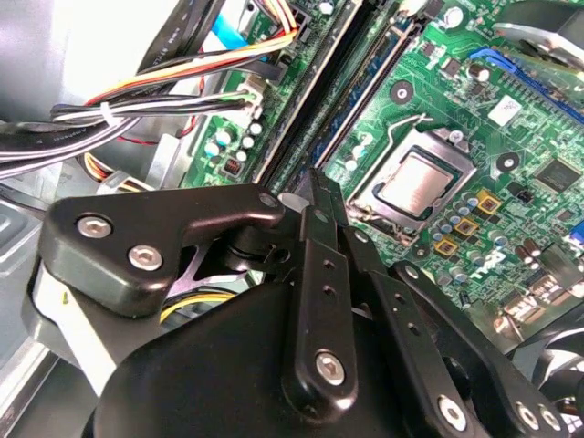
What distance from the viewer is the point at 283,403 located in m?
0.063

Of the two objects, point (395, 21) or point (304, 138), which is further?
point (304, 138)

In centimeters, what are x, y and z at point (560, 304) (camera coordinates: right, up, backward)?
(18.0, -5.9, -23.9)

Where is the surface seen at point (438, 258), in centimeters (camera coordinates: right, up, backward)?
(9.8, -2.8, -24.0)

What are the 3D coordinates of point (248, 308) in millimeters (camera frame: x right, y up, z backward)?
(-9, -20, -79)

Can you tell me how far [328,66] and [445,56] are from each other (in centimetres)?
5.7

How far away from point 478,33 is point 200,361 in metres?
0.184

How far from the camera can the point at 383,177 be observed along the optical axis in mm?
205

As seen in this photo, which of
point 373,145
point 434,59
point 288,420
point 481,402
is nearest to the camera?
point 288,420

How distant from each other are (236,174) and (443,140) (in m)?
0.115

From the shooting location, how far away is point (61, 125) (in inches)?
5.59

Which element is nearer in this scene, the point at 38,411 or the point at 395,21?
the point at 395,21

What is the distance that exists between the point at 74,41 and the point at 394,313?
0.708ft

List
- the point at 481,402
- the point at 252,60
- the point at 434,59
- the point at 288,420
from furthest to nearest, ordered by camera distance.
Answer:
the point at 434,59, the point at 252,60, the point at 481,402, the point at 288,420

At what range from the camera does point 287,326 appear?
7.9 cm

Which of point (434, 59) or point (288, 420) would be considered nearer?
point (288, 420)

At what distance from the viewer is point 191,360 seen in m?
0.062

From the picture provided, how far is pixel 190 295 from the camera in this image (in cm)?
22.0

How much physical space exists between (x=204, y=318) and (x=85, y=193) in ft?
0.553

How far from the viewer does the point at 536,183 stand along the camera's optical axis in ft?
0.679

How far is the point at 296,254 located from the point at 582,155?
189 millimetres

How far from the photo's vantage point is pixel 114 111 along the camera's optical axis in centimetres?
14.0

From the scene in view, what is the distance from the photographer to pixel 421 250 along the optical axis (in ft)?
0.774
